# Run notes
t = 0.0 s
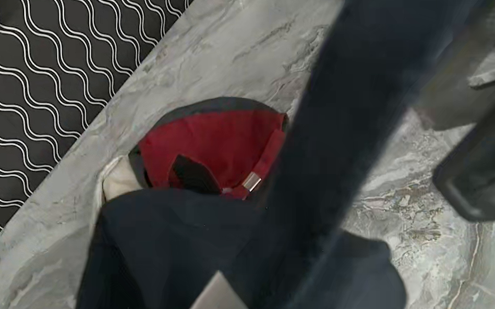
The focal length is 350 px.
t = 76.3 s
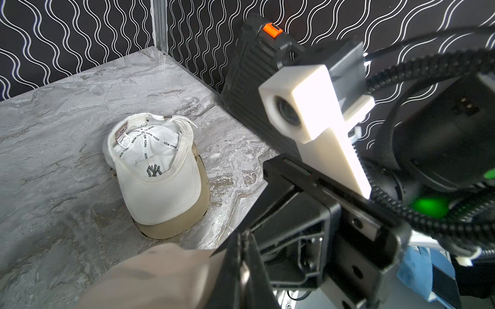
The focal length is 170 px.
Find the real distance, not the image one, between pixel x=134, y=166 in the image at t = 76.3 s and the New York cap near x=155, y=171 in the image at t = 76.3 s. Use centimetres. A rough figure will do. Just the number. 4
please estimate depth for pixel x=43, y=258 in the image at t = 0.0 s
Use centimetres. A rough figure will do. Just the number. 50
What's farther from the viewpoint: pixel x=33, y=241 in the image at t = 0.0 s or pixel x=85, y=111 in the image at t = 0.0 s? pixel x=85, y=111 in the image at t = 0.0 s
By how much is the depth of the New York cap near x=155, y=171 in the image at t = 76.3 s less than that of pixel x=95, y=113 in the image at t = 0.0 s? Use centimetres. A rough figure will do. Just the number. 23
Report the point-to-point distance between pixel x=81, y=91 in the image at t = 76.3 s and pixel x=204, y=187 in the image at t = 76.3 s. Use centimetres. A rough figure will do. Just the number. 43
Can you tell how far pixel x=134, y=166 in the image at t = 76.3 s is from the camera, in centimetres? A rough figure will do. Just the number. 39
